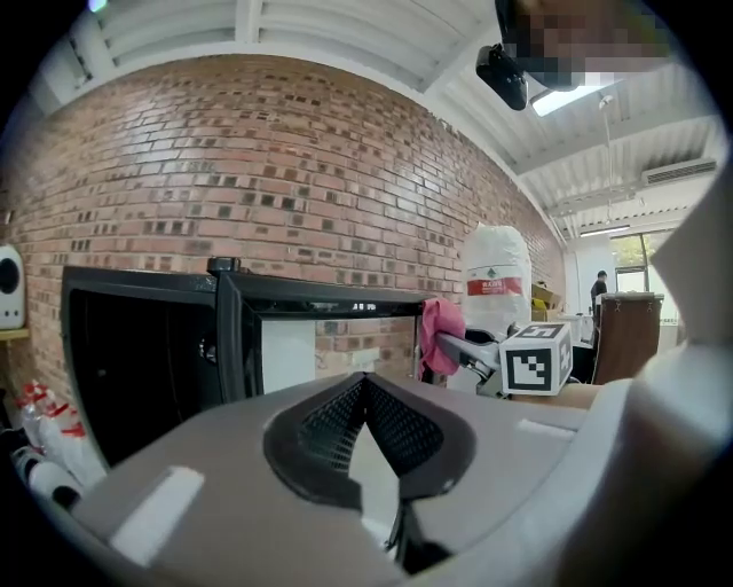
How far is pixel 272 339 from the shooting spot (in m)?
0.166

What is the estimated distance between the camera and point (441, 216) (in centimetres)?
85.3

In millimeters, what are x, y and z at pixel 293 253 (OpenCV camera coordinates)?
(-243, -119, 541)

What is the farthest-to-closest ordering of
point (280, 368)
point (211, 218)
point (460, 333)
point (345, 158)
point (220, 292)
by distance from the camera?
point (345, 158) → point (211, 218) → point (460, 333) → point (280, 368) → point (220, 292)

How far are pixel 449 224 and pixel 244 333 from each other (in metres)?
1.023

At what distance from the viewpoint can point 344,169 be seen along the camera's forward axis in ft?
2.045

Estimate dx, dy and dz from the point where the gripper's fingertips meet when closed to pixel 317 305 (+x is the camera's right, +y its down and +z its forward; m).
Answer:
(-0.060, -0.037, 0.069)

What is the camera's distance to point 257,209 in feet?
1.604

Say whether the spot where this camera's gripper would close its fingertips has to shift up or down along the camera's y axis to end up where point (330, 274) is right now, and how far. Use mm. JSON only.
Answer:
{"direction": "up", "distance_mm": 107}

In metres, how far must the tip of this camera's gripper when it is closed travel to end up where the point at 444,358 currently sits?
0.223

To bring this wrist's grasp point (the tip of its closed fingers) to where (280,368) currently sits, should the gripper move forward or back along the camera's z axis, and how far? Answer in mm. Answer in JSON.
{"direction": "forward", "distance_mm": 61}

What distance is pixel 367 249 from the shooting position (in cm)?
65.7

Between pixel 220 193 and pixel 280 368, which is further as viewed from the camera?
pixel 220 193

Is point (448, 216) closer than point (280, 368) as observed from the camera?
No

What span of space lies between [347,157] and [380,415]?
2.770 ft

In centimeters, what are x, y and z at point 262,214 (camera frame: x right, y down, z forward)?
(-34.6, -24.9, 49.7)

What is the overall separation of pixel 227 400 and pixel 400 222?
78.1cm

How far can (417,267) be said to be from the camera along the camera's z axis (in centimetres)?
76.1

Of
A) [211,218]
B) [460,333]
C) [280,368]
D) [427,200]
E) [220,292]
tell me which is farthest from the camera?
[427,200]

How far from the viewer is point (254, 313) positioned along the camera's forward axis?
141 mm

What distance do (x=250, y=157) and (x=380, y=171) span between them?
54.5cm

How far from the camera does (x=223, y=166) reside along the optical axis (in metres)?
0.428

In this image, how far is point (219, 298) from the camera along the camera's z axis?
0.114 m

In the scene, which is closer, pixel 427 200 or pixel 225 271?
pixel 225 271

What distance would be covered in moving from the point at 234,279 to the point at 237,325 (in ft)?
0.125

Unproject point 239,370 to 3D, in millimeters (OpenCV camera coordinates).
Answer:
(-108, 69, 119)

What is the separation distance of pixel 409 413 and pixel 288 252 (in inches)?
22.52
